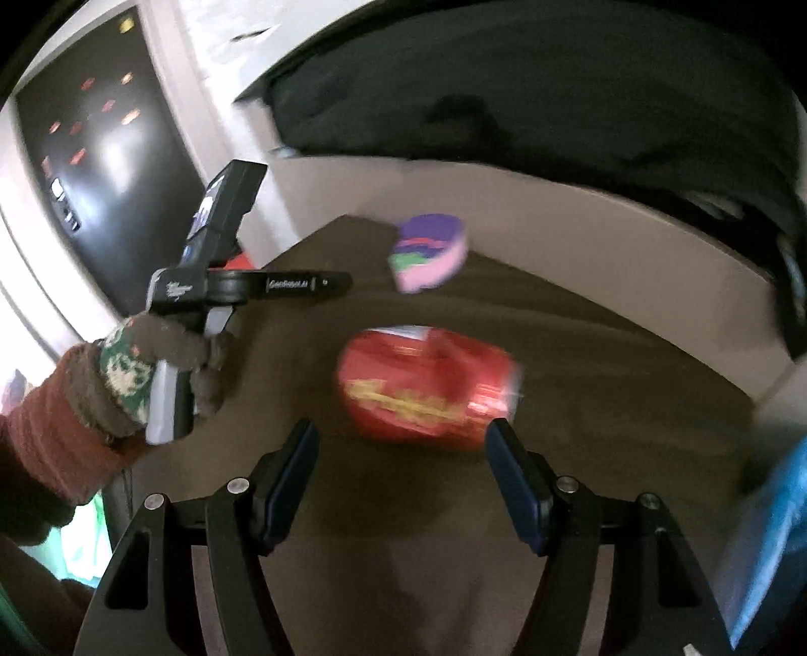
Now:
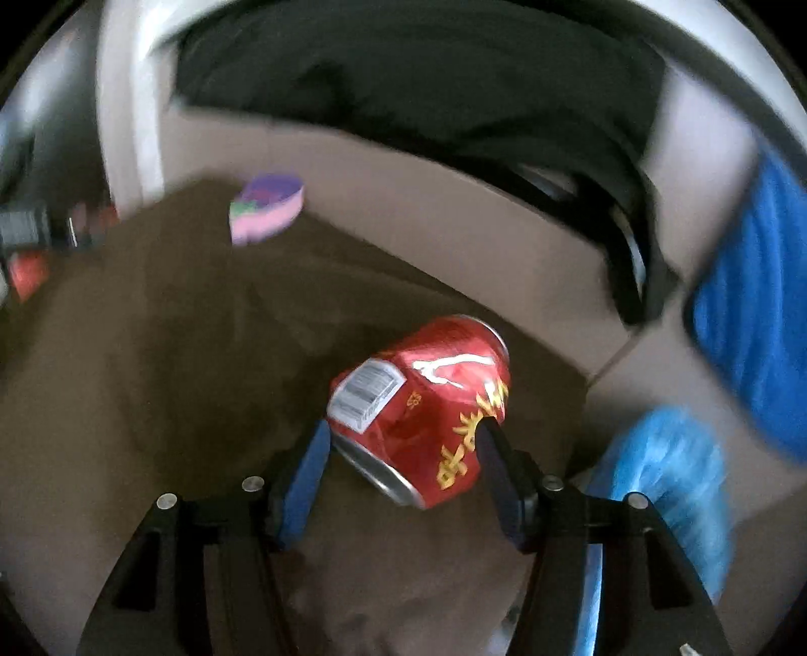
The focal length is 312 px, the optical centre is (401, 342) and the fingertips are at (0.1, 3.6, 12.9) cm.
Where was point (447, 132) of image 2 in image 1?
[609, 162]
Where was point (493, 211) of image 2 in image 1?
[667, 241]
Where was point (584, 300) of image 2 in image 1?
[750, 328]
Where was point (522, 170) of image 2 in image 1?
[690, 196]
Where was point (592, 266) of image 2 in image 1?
[758, 293]
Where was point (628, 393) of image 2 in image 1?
[792, 419]
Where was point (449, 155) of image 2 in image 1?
[612, 183]
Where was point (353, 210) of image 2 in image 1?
[522, 248]
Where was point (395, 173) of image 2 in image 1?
[561, 207]
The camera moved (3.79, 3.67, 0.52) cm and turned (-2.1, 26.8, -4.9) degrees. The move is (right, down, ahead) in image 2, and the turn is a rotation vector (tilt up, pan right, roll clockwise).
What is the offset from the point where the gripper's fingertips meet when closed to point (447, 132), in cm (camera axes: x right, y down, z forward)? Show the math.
In image 1: (609, 162)
Lens distortion: too large to triangulate
Depth by eye ≈ 19.8 cm
Right of the camera ≈ 3.5 cm
Down from the camera ≈ -16.1 cm
Offset = (right, down, depth) - fingertips = (3.5, -16.1, 19.8) - (0.1, 3.6, 12.9) = (3.4, -19.7, 6.9) cm
Would closing now pinch that exact spot? no
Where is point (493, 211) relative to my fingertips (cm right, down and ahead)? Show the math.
In image 1: (667, 241)
Lens distortion: large, but it has little effect on this depth
Without the rotation = (667, 241) rotated by (2.1, -26.8, 4.9) degrees = (484, 265)
Shift in y = 265 - 211 = 54 px
Pixels from centre = 265 - 342 = -77 px
Depth = (focal length * move down - pixels from centre * move ahead) / shift = (312 * 3.67 - (-77) * 0.52) / 54 = (1145.04 - (-40.04)) / 54 = 1185.08 / 54 = 21.9 cm
Right of the camera ≈ 7.2 cm
Down from the camera ≈ -10.2 cm
Offset = (right, down, depth) - fingertips = (7.2, -10.2, 21.9) - (0.1, 3.6, 12.9) = (7.1, -13.8, 9.0) cm
Would closing now pinch that exact spot? no
